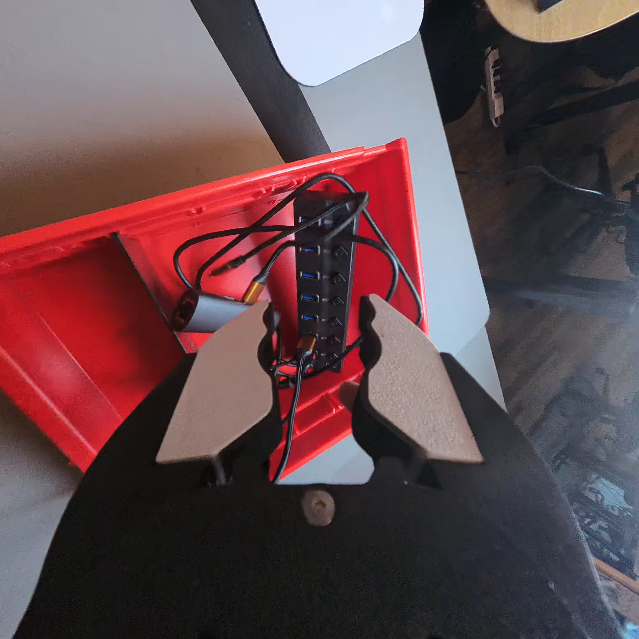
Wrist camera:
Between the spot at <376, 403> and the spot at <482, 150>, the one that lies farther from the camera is the spot at <482, 150>.
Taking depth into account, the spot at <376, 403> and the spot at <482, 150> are 165 cm apart.
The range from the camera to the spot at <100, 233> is 14 cm.
